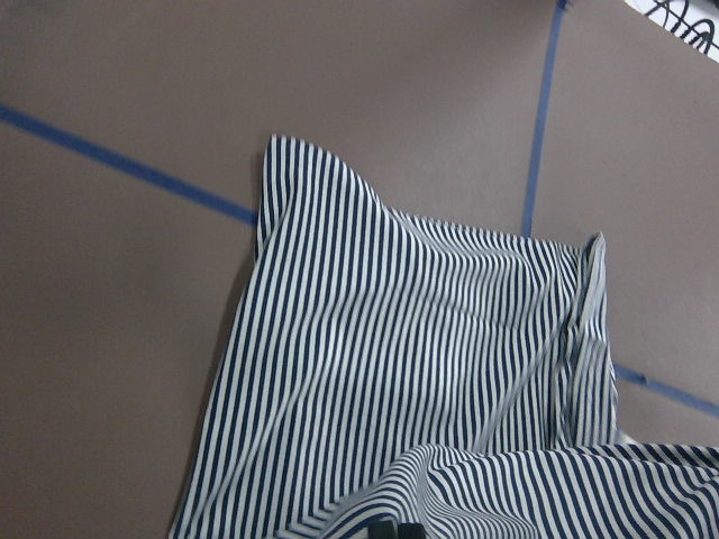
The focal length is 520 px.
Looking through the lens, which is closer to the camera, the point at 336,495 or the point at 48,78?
the point at 336,495

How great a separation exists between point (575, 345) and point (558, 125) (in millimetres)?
207

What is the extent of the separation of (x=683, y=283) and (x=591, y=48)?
9.73 inches

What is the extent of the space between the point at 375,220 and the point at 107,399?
199 mm

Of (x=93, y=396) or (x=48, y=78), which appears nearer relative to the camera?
(x=93, y=396)

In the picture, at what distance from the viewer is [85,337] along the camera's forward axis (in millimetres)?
294

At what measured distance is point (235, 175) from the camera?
0.354 m

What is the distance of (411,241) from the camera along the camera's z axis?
1.205 ft

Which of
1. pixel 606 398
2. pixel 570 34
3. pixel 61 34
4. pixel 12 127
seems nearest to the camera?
pixel 12 127

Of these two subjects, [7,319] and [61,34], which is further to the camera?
[61,34]

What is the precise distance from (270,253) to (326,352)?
73mm

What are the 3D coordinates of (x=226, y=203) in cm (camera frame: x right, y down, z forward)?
(-8.8, -4.5, 34.4)

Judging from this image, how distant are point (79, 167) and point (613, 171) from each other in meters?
0.438

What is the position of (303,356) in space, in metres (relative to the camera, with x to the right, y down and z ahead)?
(-0.035, 0.052, 0.323)

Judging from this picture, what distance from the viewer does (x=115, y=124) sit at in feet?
1.102

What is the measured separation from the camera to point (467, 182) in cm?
41.8

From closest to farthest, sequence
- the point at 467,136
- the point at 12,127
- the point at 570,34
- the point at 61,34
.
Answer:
the point at 12,127
the point at 61,34
the point at 467,136
the point at 570,34

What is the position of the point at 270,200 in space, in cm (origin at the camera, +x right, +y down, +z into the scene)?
(-6.0, -4.8, 34.9)

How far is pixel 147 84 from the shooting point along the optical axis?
0.352m

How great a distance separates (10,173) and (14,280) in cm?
6.5

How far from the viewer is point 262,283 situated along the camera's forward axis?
330 millimetres

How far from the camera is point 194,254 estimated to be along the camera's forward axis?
0.328 meters

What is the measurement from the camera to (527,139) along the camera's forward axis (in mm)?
455
